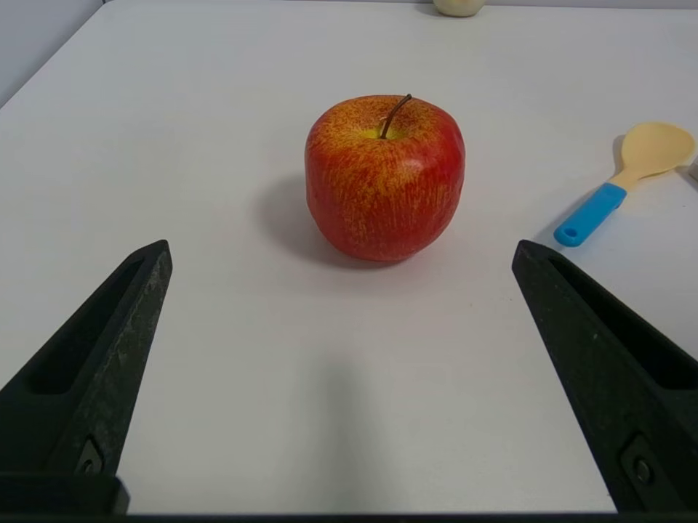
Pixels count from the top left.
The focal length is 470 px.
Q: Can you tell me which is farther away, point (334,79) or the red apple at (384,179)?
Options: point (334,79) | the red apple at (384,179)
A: point (334,79)
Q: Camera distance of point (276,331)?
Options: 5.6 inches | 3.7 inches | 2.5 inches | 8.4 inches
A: 8.4 inches
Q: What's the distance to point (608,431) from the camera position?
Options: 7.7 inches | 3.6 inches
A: 3.6 inches
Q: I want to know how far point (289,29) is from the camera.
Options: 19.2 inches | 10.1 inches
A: 19.2 inches
